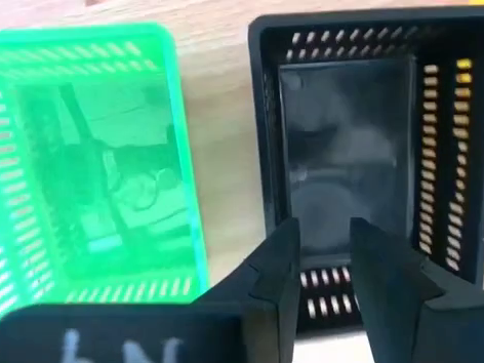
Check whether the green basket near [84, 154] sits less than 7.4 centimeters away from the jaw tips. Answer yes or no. no
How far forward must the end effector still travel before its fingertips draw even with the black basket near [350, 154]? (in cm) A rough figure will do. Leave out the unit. 11
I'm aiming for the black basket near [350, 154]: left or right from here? right
